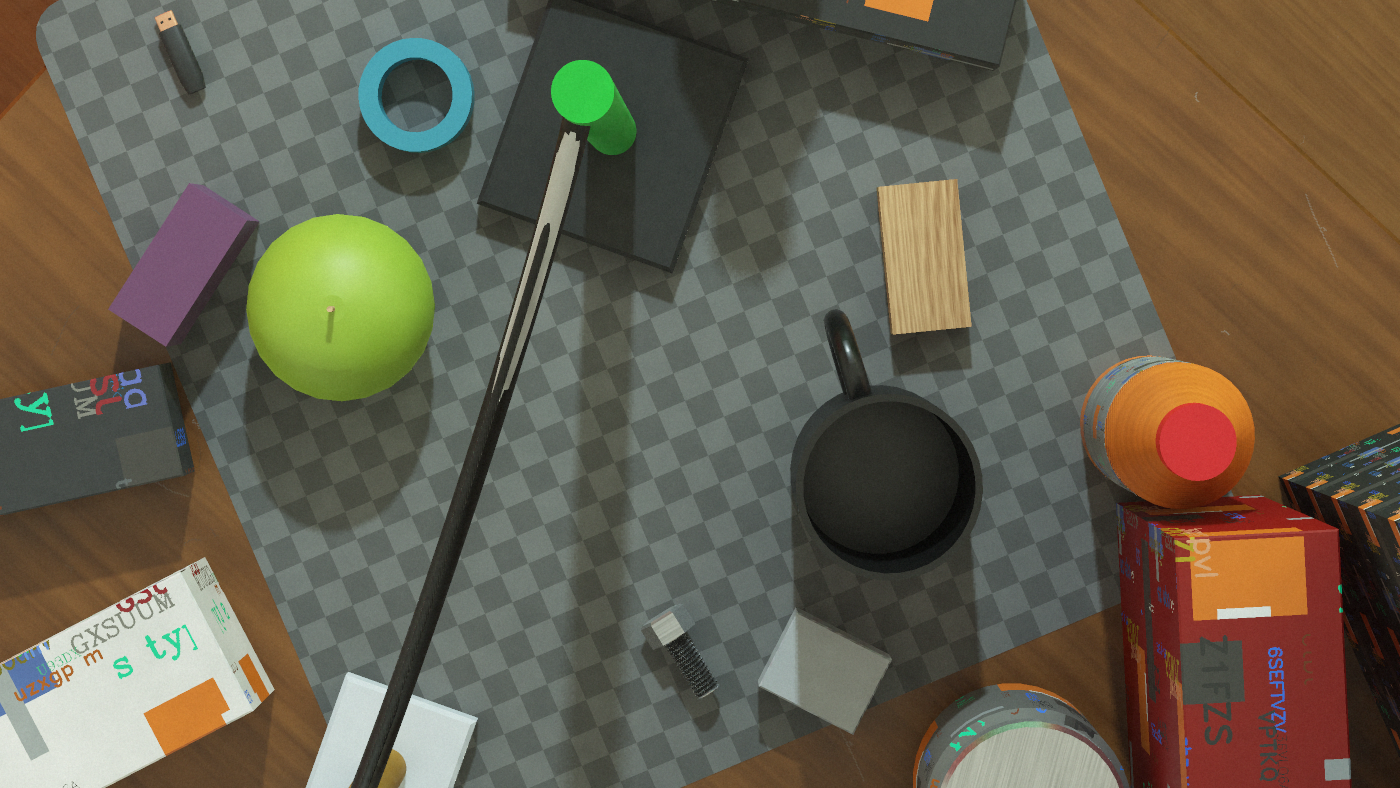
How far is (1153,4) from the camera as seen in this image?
98.45 inches

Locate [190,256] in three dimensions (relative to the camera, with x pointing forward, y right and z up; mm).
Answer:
(1550, -214, 58)

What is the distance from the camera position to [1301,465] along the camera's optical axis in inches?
62.85

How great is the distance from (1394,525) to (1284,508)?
0.18m

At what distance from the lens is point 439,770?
1.59 m

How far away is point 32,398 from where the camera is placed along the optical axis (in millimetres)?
1560

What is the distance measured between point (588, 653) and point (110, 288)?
0.26 meters

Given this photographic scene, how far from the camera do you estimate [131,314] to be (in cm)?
155.0

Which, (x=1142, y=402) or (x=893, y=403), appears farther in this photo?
(x=893, y=403)

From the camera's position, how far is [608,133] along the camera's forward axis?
1336 mm

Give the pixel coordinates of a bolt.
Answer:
[680, 647]

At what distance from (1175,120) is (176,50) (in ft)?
1.42

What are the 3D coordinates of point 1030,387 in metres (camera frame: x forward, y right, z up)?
(1.595, 0.143, 0.003)

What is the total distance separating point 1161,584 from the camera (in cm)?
144.6

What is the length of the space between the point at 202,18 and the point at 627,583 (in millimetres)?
306

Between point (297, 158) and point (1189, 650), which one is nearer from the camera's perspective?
point (1189, 650)

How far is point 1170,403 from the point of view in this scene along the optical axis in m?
1.46

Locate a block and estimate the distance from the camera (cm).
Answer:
(924, 256), 157.5 cm

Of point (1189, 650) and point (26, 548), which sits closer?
point (1189, 650)
